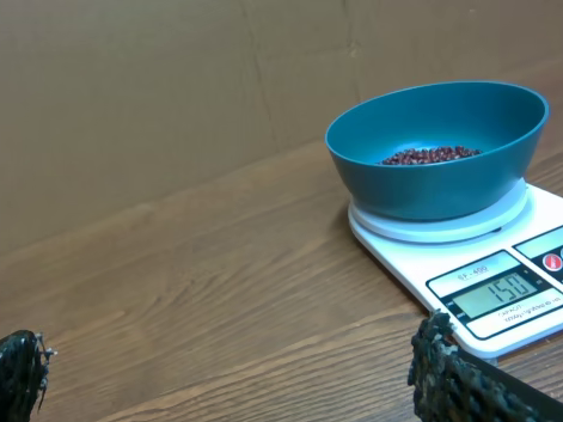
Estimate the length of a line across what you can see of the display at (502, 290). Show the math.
Real span ≈ 5.1 cm
Opposite edges: (460, 308), (527, 281)
Apparent span = sqrt((527 - 460)^2 + (308 - 281)^2) = 72 px
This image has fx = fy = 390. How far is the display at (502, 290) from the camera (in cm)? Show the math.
Depth = focal length * real span / apparent span = 390 * 5.1 / 72 = 27.6 cm
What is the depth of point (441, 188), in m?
0.276
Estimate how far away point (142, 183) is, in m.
0.605
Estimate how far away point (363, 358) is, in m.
0.271
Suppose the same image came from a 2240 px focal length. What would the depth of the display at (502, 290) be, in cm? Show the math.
Depth = focal length * real span / apparent span = 2240 * 5.1 / 72 = 158.7 cm
